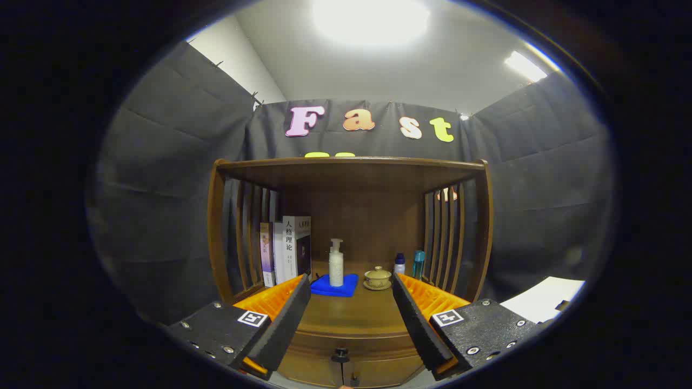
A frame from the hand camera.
How far is the point at (354, 167) located from the little lidded cup near (377, 277)? Roughly is fine. Reply in plain English.
Around 36 cm, point to point.
How far is the blue cloth near (335, 286) located from the books near (286, 250)? Roughly is fine. Reply in plain English.
Around 19 cm, point to point.
How far is the pump bottle near (336, 263) located from the countertop near (346, 316)? Roughly is fine. Reply in plain English.
Around 19 cm, point to point.
